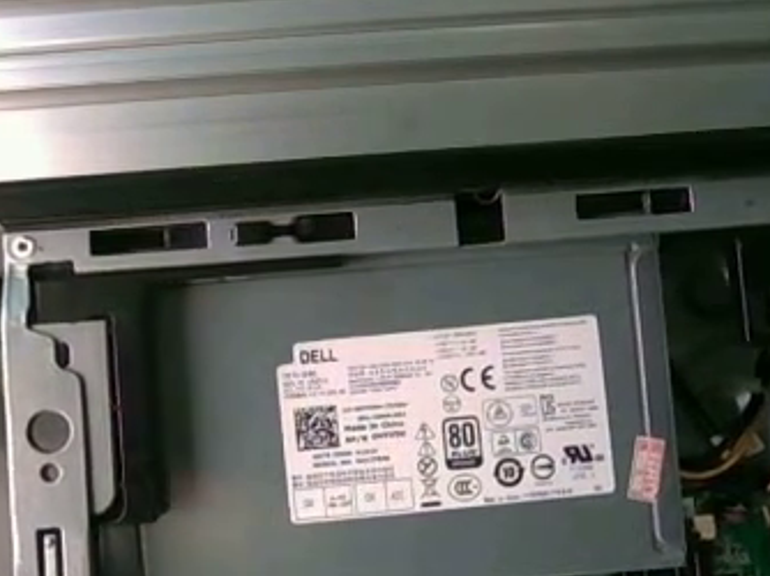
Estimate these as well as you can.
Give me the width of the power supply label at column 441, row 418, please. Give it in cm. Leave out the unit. 4.2
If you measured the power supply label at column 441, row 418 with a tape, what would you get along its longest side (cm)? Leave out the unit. 7.7
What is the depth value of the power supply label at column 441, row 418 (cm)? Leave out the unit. 21.6
